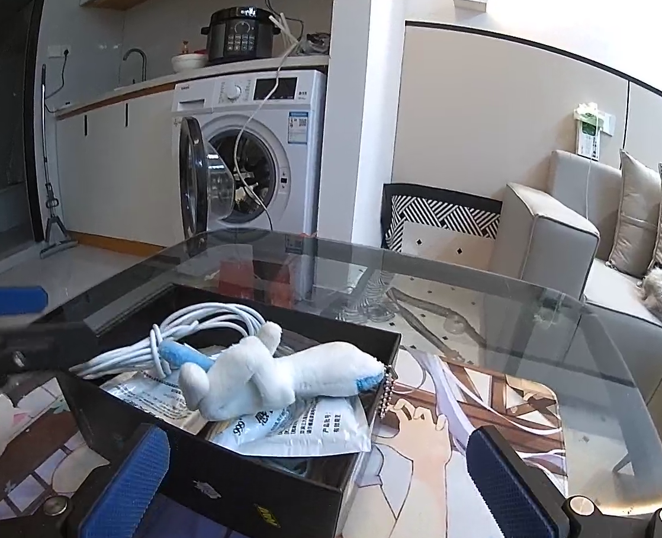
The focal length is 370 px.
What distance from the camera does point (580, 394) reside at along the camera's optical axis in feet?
0.92

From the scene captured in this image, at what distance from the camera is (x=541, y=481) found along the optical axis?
6.6cm

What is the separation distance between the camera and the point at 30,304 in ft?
0.59

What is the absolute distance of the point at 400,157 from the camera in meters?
1.59

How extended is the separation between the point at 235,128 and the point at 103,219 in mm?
1117

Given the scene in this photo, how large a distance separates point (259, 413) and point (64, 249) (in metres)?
2.35

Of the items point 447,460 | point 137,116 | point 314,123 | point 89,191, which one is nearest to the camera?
point 447,460

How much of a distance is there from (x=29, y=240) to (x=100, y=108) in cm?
102.5

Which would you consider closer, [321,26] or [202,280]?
[202,280]

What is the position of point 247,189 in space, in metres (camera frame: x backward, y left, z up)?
(-1.251, 0.293, 0.287)

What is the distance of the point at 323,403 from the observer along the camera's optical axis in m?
0.15

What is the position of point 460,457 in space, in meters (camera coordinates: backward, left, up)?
(-0.209, -0.089, -0.123)

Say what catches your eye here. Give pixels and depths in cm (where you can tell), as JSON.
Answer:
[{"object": "coiled white cable", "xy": [195, 327]}, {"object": "black open box", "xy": [278, 505], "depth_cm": 12.5}, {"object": "grey sofa", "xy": [597, 250]}]

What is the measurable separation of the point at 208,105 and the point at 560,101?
4.637ft

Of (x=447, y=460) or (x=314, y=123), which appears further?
(x=314, y=123)

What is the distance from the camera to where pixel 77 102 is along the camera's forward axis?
158.3 centimetres

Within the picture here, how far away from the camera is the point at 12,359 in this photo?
0.301 ft

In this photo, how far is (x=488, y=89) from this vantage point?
1.33m
